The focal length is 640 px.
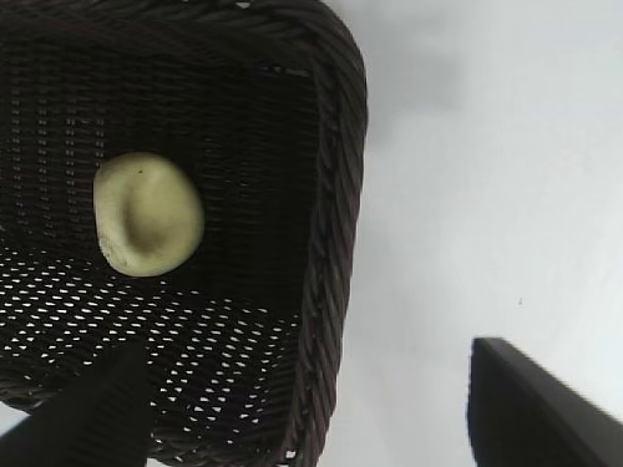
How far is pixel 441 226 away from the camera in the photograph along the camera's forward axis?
11.64 inches

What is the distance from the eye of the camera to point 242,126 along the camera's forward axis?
0.32m

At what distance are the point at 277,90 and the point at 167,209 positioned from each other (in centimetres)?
7.9

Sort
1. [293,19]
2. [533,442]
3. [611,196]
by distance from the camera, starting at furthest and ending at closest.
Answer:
[611,196]
[293,19]
[533,442]

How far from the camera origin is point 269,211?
12.57 inches

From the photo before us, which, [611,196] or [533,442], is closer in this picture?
[533,442]

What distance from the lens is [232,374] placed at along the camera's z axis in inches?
12.20

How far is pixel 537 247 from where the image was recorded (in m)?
0.28

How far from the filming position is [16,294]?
0.35m

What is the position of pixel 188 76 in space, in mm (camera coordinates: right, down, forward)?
(-62, -79, 319)

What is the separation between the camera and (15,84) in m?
0.35

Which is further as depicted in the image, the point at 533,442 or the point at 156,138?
the point at 156,138

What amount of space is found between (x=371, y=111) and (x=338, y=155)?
0.297 feet

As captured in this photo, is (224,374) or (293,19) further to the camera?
(224,374)

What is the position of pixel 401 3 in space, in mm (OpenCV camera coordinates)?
(40, -102, 282)

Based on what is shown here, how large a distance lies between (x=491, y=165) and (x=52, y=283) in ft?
0.79

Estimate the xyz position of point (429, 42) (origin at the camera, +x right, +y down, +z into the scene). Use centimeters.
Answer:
(5.2, -8.4, 28.2)

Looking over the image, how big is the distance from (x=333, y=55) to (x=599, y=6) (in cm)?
12.7

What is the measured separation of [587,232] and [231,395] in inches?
6.78

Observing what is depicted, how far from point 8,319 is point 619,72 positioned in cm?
31.3

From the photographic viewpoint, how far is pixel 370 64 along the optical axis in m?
0.29

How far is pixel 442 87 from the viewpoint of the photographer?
0.28 m

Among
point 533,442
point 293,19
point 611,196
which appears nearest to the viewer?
point 533,442
